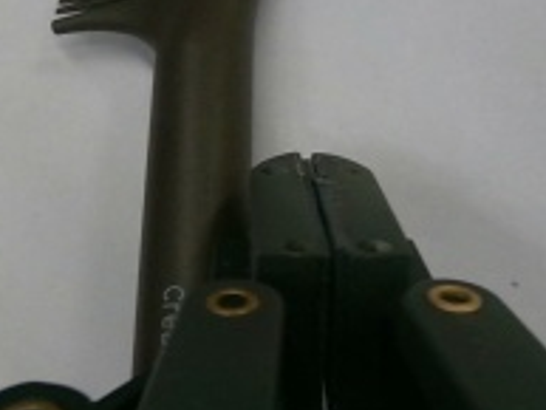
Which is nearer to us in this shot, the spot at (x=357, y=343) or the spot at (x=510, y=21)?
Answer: Depth-wise, of the spot at (x=357, y=343) and the spot at (x=510, y=21), the nearer is the spot at (x=357, y=343).
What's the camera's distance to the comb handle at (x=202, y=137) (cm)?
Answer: The comb handle at (x=202, y=137) is at a depth of 10.6 centimeters.
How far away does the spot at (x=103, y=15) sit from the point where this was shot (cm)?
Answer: The camera is separated from the spot at (x=103, y=15) by 12.9 centimeters.
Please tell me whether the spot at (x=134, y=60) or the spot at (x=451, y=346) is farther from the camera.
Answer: Ranking the spot at (x=134, y=60) and the spot at (x=451, y=346) by depth, the farther comes out as the spot at (x=134, y=60).
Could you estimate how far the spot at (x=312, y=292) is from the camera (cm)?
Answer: Looking through the camera, the spot at (x=312, y=292) is about 7.8 centimeters away.
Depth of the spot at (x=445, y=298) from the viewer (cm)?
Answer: The spot at (x=445, y=298) appears at a camera distance of 7.5 centimeters.
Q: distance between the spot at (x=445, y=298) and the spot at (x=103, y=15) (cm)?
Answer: A string stretched from the spot at (x=445, y=298) to the spot at (x=103, y=15) would measure 9.3 centimeters.
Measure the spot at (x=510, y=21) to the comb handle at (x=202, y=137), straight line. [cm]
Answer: Measured point to point, the spot at (x=510, y=21) and the comb handle at (x=202, y=137) are 6.2 centimeters apart.
